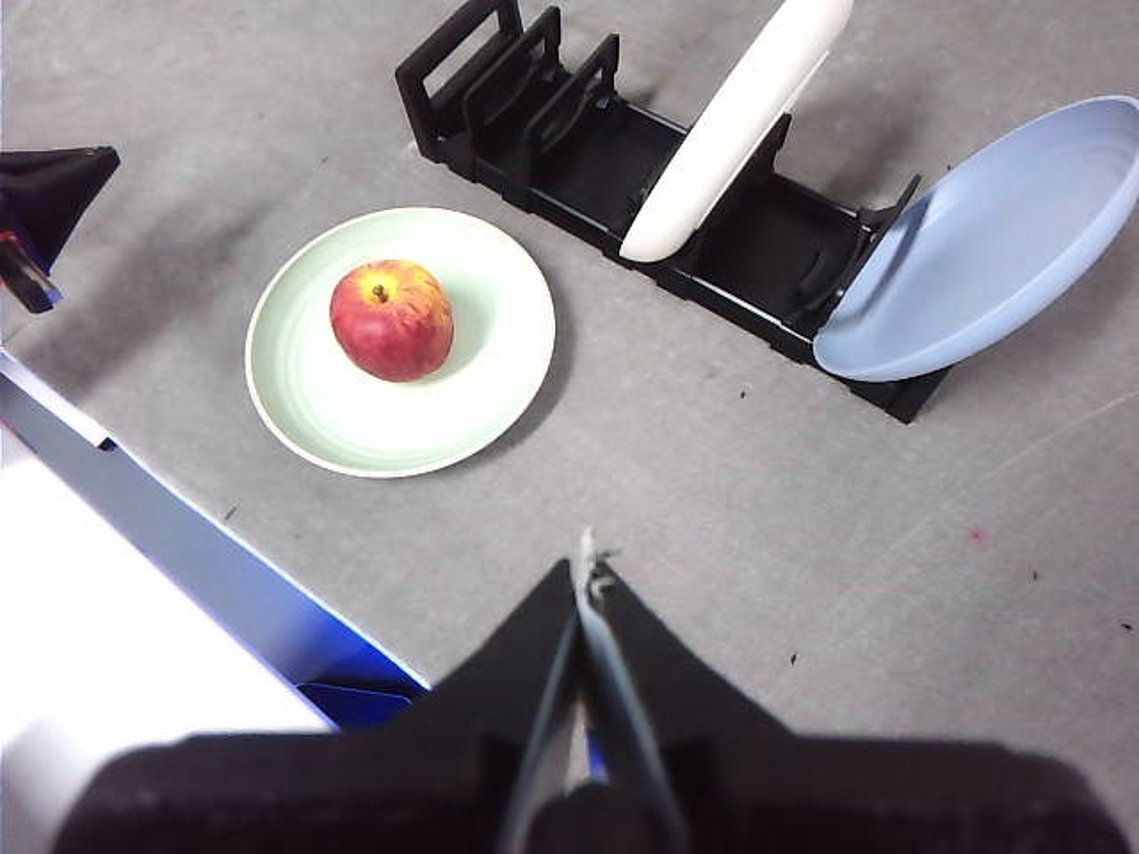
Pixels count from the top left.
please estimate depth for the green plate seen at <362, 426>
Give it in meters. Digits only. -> 0.510
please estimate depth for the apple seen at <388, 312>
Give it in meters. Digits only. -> 0.468
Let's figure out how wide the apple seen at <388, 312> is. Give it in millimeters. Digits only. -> 70
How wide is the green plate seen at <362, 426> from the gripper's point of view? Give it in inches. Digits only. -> 7.7
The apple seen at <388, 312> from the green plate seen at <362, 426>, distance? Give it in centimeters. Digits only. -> 8.3
